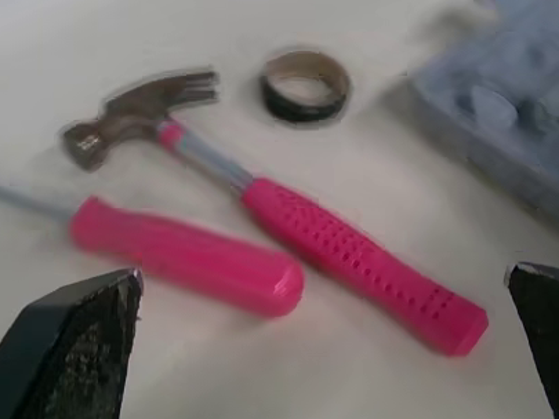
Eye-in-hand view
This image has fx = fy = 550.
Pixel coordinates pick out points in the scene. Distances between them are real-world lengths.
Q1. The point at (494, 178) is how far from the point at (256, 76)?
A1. I get 116 mm.

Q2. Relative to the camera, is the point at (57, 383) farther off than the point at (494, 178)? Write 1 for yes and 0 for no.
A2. 0

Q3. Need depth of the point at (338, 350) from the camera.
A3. Depth: 175 mm.

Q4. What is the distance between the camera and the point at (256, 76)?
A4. The point at (256, 76) sits about 259 mm away.

